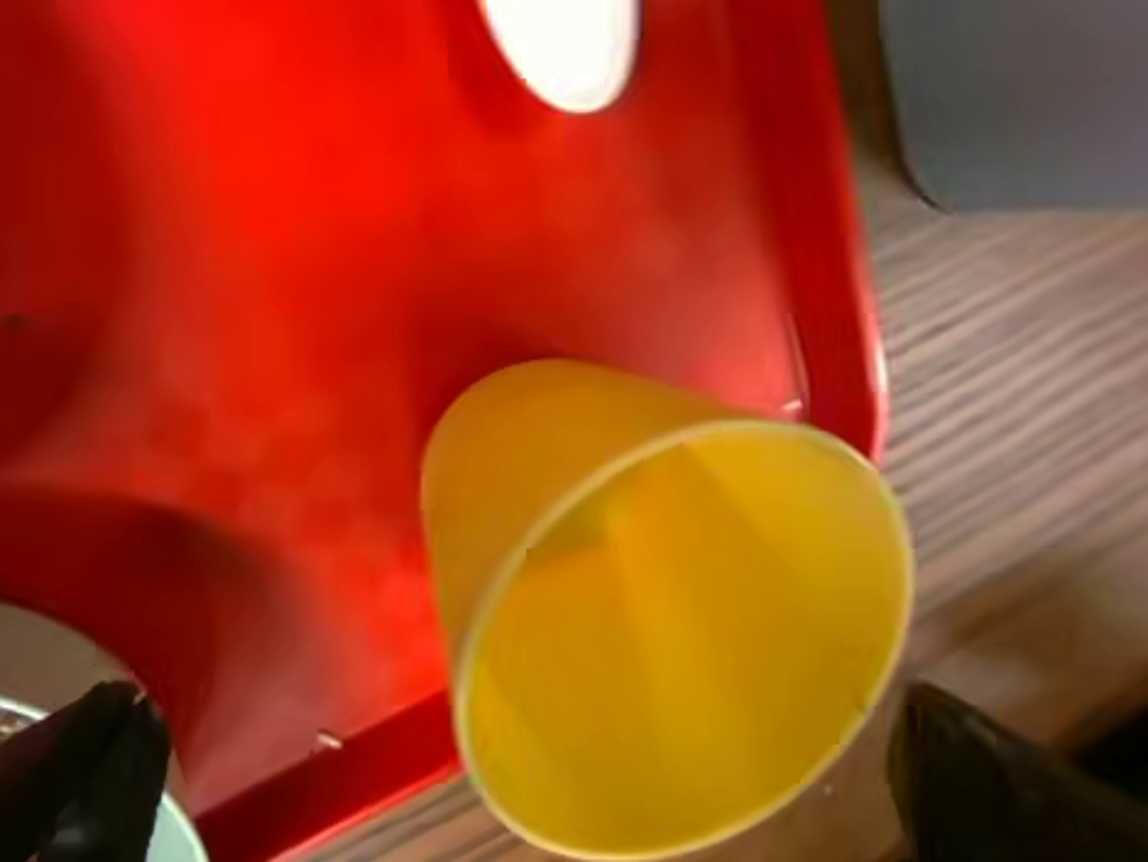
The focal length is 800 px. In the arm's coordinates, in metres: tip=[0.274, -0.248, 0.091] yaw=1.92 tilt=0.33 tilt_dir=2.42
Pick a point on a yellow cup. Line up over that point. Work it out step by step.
Yellow cup: at (662, 615)
Going straight down, the gripper lands at: (484, 645)
Offset right in the image ≈ 0.048 m
Offset up in the image ≈ -0.025 m, after correcting for the viewing angle (in raw pixels, the point is above the landing spot)
Image right, in the arm's axes = (cos(yaw), sin(yaw)) = (cos(1.92), sin(1.92)) = (-0.342, 0.940)
Image up, in the arm's axes = (-sin(yaw), cos(yaw)) = (-0.940, -0.342)
Move = offset right × image right + offset up × image up = 0.048 × (-0.342, 0.940) + (-0.025) × (-0.940, -0.342) = (0.007, 0.054) m
Target = tip + move = (0.274, -0.248) + (0.007, 0.054) = (0.281, -0.194) m
Length of the move = √(0.007² + 0.054²) = 0.054 m
Lined up before the move (within 0.02 m)? 0.054 ≥ 0.02, so no
